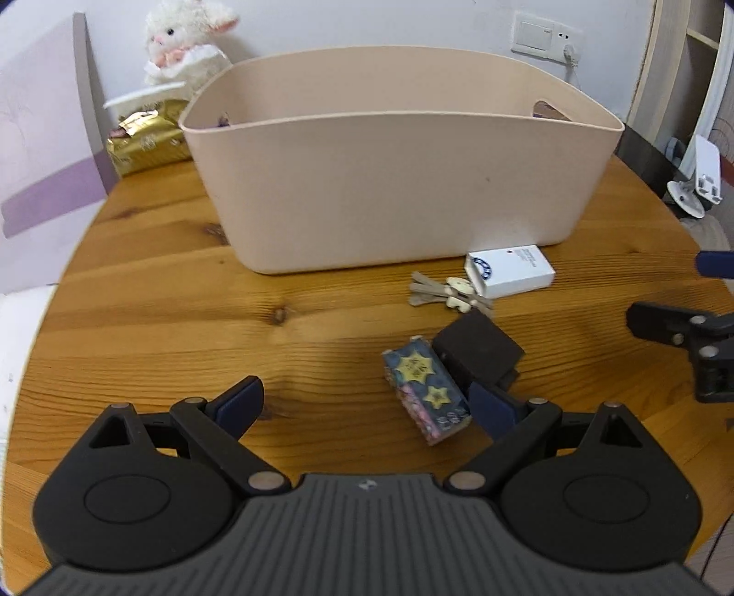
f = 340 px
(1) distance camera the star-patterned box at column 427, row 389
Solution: about 16.4 centimeters
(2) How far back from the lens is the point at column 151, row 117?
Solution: about 33.4 centimeters
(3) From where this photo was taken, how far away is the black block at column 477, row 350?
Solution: about 16.6 centimeters
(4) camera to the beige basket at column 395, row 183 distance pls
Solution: about 17.6 centimeters
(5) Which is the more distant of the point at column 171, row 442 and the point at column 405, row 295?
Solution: the point at column 405, row 295
